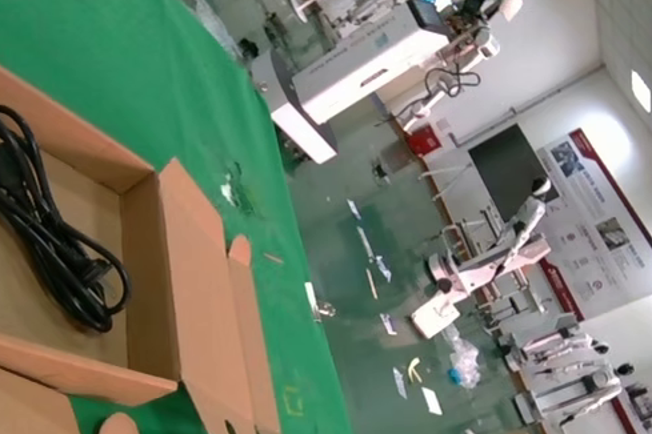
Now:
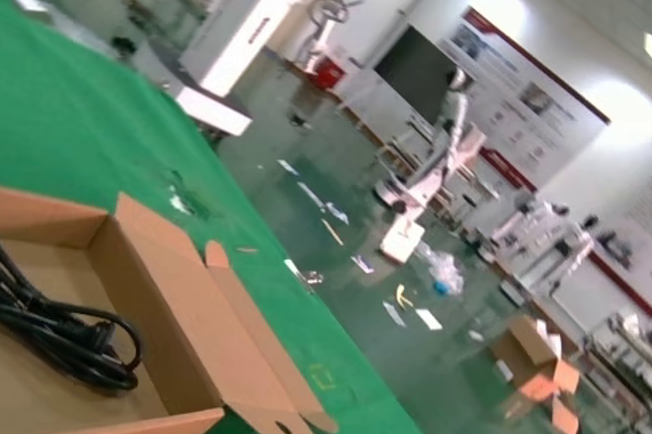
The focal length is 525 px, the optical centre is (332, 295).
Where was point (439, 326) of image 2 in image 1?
[439, 412]
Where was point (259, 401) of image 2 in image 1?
[218, 394]
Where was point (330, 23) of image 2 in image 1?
[440, 93]
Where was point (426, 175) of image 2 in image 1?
[480, 265]
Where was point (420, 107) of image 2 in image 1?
[499, 201]
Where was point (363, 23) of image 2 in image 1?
[472, 106]
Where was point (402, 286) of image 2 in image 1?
[417, 360]
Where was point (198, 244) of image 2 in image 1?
[228, 233]
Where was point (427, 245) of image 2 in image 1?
[457, 331]
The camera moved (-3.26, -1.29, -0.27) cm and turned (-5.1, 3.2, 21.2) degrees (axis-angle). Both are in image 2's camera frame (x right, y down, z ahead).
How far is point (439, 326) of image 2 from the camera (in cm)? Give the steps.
Match in image 1: (439, 412)
Lens distortion: small
With the camera's turn undone = (439, 412) rotated by (5.1, -3.2, -21.2) degrees = (434, 324)
Disparity in x = 434 − 439 = -5 px, too small to triangulate
Depth ≈ 410.4 cm
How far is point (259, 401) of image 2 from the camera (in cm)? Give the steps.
Match in image 1: (218, 394)
Lens distortion: small
With the camera's turn undone = (218, 394) rotated by (5.1, -3.2, -21.2) degrees = (225, 388)
Disparity in x = 225 − 259 = -34 px
Pixels from centre = 225 − 332 = -107 px
Depth = (focal length × move right − pixels from centre × move ahead) ÷ disparity = (525 × (-3.26) − (-107) × (-0.27)) ÷ (-34) = (-1711.5 − 28.89) ÷ (-34) = -1740.39 ÷ (-34) = 51.2 cm
